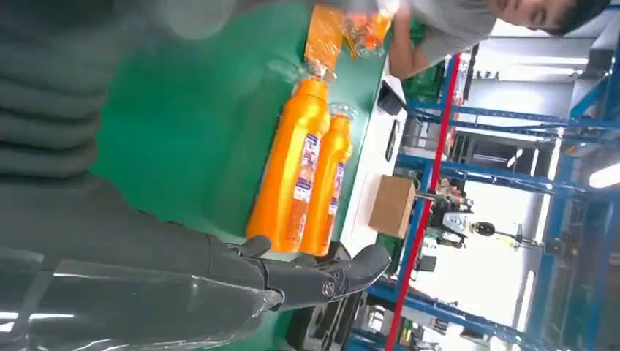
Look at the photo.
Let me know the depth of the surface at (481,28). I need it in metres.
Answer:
0.863 metres
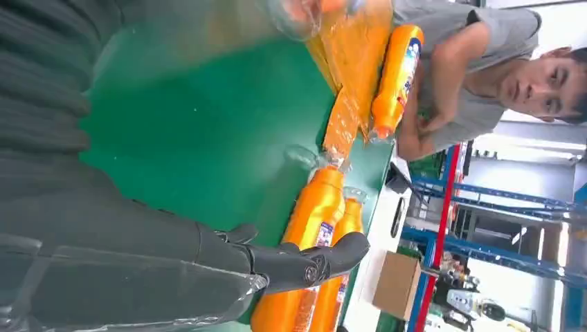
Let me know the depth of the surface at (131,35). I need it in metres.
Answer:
0.238 metres
